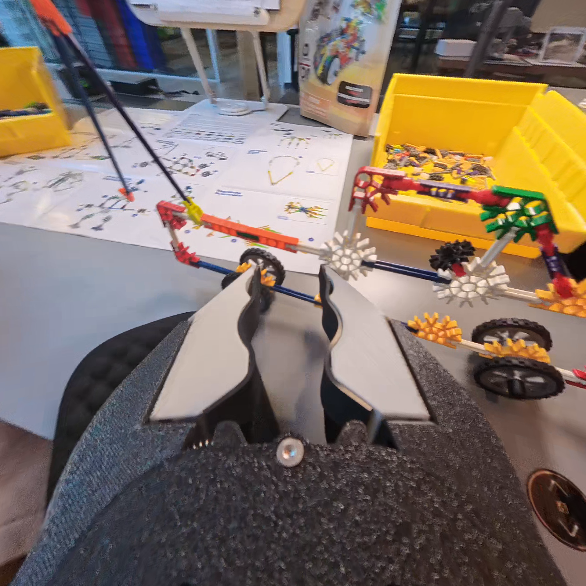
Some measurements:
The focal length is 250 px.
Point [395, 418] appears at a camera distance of 0.062 meters.
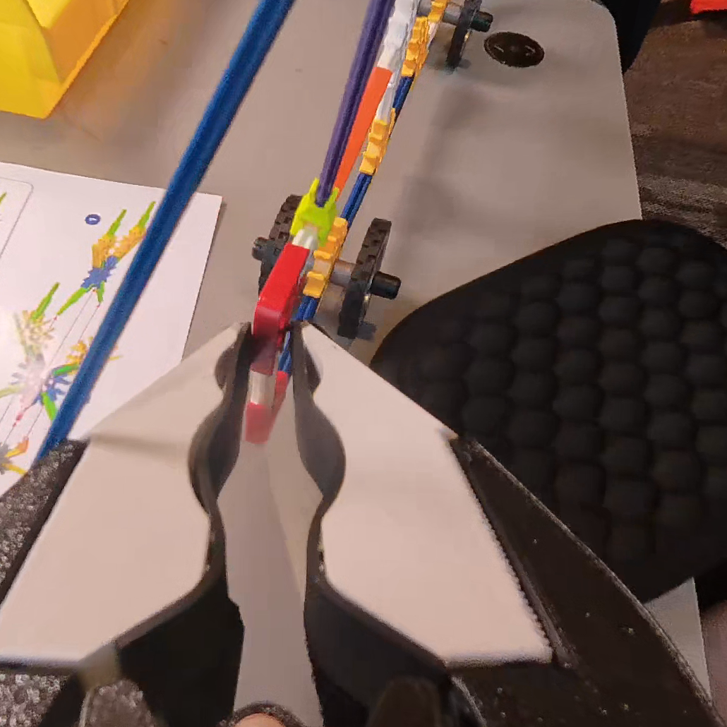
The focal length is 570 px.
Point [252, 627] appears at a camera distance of 0.169 meters.
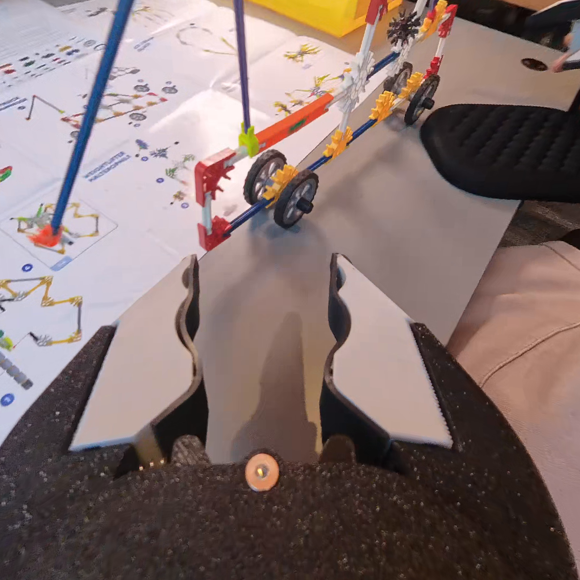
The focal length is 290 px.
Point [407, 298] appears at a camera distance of 0.216 meters.
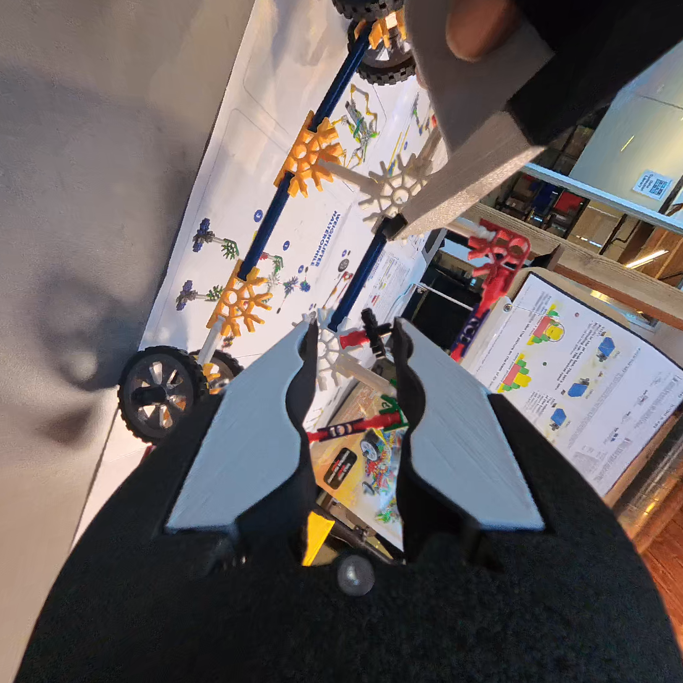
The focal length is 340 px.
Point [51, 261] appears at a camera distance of 0.119 meters.
